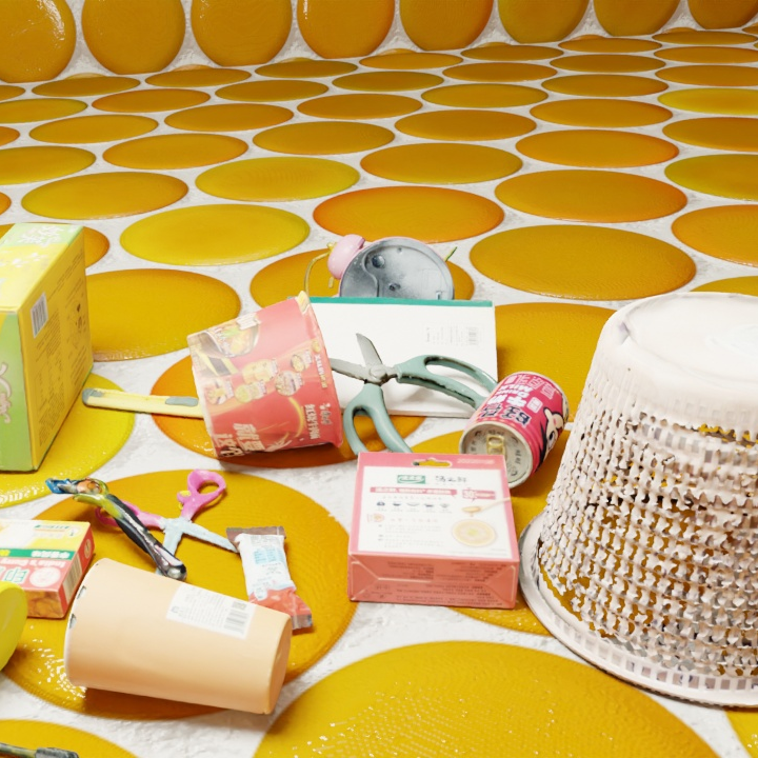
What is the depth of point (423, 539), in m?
0.68
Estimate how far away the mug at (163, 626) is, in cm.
58.3
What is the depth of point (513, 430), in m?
0.76
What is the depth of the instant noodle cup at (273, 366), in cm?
82.1
